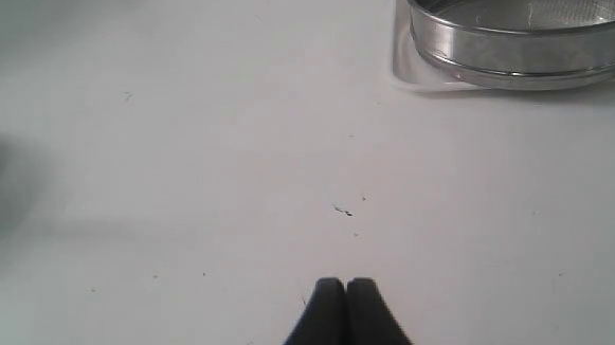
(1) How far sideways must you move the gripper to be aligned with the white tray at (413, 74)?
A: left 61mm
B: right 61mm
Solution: B
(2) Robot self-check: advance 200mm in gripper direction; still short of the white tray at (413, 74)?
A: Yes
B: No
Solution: A
